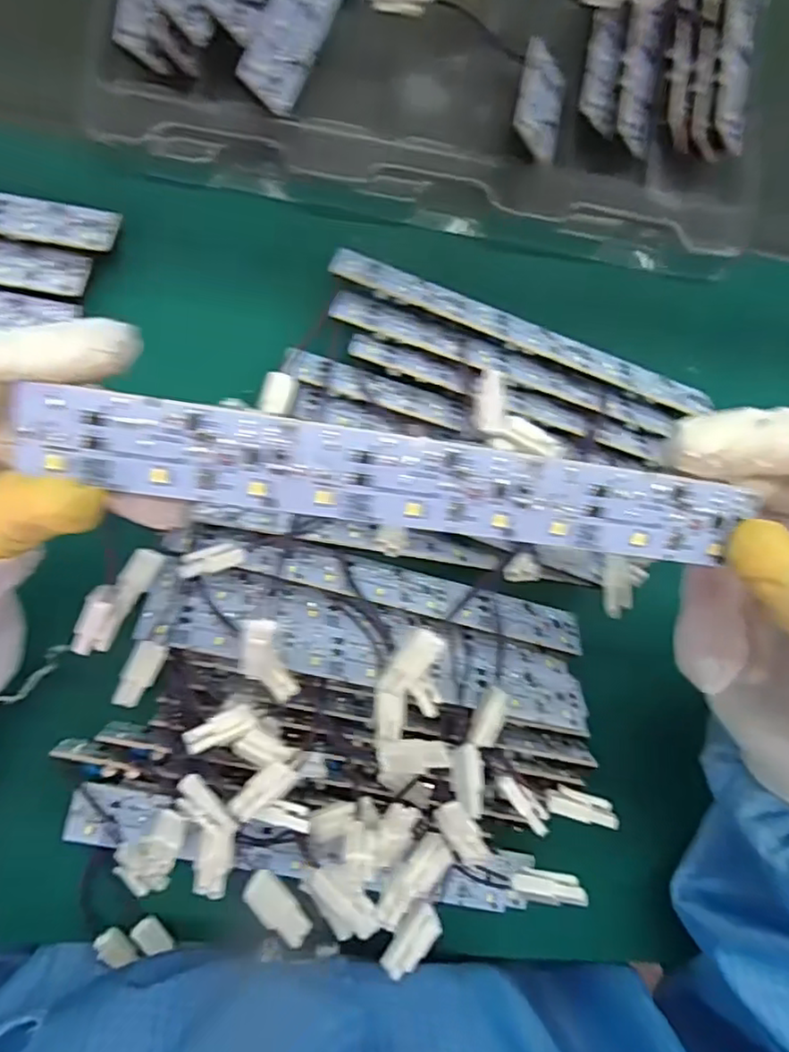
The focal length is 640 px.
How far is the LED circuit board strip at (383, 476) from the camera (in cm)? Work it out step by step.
Opposite edges: (12, 429), (734, 527)
Real size ≈ 18.6 cm
Size in the image = √((734 − 12)² + (527 − 429)²) = 729 px
Depth = focal length × real size ÷ size in the image = 640 × 18.6 ÷ 729 = 16.3 cm
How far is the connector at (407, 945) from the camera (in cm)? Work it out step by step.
Opposite edges: (435, 908), (388, 976)
Real size ≈ 2.9 cm
Size in the image = √((435 − 388)² + (976 − 908)²) = 83 px
Depth = focal length × real size ÷ size in the image = 640 × 2.9 ÷ 83 = 22.4 cm
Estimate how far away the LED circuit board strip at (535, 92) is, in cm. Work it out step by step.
Opposite edges: (547, 47), (531, 156)
Real size ≈ 5.1 cm
Size in the image = √((547 − 531)² + (156 − 47)²) = 110 px
Depth = focal length × real size ÷ size in the image = 640 × 5.1 ÷ 110 = 29.7 cm
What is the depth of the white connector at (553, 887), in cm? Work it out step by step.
Opposite edges: (509, 881), (587, 894)
Real size ≈ 2.9 cm
Size in the image = √((587 − 509)² + (894 − 881)²) = 79 px
Depth = focal length × real size ÷ size in the image = 640 × 2.9 ÷ 79 = 23.5 cm
